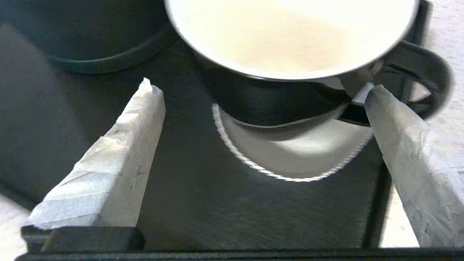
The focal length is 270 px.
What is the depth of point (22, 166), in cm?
17.8
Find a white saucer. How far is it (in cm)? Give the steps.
Position in the image: (297, 152)
Opposite edges: (223, 140), (359, 150)
Apparent span = √((359 − 223)² + (150 − 140)²) = 136 px
Actual span ≈ 8.6 cm
Distance = focal length × actual span / apparent span = 270 × 8.6 / 136 = 17.1 cm
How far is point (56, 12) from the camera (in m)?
0.16
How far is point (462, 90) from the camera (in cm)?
18.8
